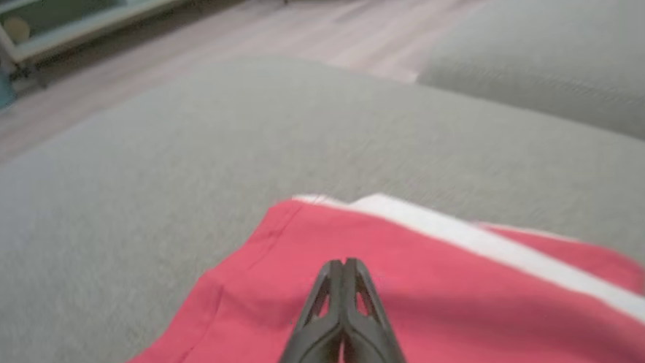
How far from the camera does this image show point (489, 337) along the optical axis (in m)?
0.111

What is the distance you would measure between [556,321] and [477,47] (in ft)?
1.504

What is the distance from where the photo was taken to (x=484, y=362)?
0.106 m

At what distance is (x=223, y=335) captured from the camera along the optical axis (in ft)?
0.439

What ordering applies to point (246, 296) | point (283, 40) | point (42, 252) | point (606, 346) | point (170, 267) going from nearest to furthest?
point (606, 346) < point (246, 296) < point (170, 267) < point (42, 252) < point (283, 40)

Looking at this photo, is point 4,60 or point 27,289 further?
point 4,60

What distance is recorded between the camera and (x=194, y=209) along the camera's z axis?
245 millimetres

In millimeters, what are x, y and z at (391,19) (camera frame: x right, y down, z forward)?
(312, -718, 1736)

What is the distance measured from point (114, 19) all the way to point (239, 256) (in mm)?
2104

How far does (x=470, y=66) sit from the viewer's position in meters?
0.477

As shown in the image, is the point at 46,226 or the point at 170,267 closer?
the point at 170,267

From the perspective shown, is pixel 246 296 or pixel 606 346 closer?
pixel 606 346

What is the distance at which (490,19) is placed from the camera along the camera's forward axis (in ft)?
1.739

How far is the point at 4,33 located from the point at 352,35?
56.98 inches

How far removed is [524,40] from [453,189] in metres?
0.346

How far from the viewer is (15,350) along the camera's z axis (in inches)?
7.37

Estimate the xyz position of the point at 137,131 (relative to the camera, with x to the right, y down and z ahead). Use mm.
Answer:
(-180, -48, 369)

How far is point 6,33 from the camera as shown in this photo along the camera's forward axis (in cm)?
161.2

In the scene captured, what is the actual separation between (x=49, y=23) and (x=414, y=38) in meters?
1.617

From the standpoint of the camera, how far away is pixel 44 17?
1.743 meters

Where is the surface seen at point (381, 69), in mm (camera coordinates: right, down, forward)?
(207, -387, 1332)

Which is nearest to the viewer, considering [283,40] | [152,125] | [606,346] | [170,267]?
[606,346]

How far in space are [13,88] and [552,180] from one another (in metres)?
2.338
